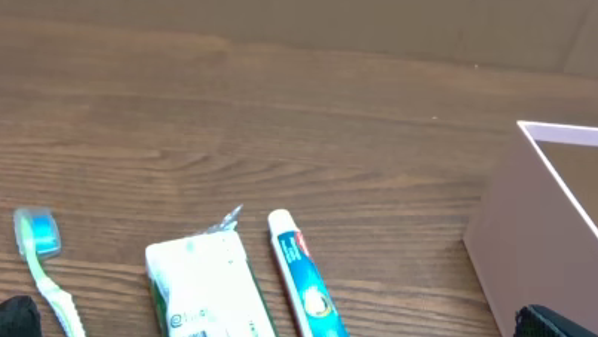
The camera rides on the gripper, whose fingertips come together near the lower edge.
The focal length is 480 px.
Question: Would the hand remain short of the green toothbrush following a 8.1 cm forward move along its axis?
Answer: yep

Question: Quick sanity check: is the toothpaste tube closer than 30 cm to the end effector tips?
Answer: yep

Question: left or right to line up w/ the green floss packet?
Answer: left

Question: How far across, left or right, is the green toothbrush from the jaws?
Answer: 11.7 cm to the left

